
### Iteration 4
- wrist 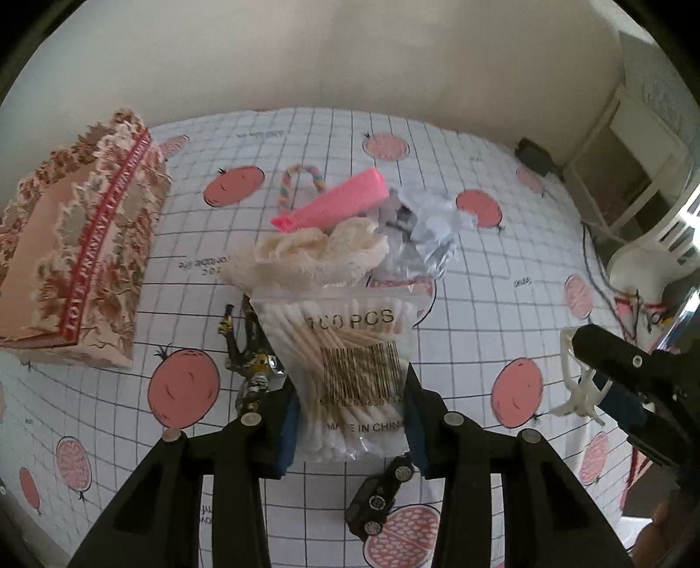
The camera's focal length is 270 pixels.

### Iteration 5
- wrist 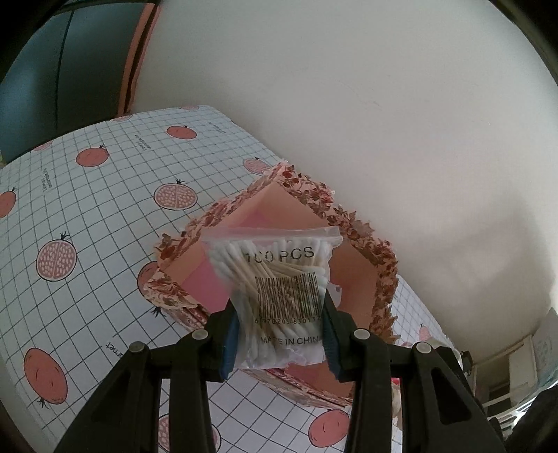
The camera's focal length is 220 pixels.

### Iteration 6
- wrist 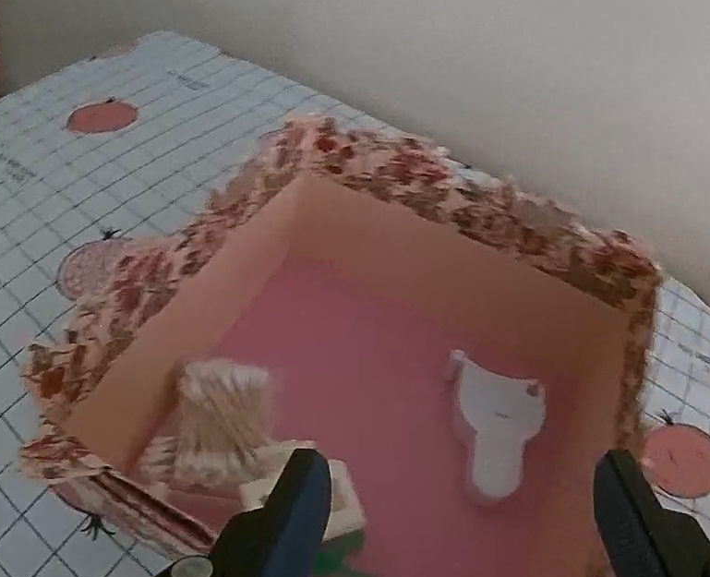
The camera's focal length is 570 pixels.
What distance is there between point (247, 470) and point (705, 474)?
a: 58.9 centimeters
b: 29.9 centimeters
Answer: b
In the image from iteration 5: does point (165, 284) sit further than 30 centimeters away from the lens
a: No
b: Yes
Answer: a
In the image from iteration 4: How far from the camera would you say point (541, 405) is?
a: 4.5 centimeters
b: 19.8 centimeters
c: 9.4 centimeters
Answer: b
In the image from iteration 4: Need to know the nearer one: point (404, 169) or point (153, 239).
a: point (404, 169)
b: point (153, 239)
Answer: b
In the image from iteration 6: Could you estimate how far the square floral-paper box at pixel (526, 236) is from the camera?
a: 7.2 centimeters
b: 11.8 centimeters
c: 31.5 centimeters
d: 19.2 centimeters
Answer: c
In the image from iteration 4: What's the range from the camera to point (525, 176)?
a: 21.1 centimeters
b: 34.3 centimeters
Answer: b
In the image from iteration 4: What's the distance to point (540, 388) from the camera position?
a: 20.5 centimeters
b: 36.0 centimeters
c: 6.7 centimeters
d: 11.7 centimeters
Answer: a
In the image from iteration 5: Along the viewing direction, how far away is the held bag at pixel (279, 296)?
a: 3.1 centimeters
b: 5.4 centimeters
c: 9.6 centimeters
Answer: c
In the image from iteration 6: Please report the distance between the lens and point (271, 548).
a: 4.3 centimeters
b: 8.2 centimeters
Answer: b
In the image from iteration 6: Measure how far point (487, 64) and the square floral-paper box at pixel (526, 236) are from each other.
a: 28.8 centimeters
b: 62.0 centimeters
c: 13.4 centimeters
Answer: a
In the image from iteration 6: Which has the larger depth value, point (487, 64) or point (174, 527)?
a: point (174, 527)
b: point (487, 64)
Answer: b
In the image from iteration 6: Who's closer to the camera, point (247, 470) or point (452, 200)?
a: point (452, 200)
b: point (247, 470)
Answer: b
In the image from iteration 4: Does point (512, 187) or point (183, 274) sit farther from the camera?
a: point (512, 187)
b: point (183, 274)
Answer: a
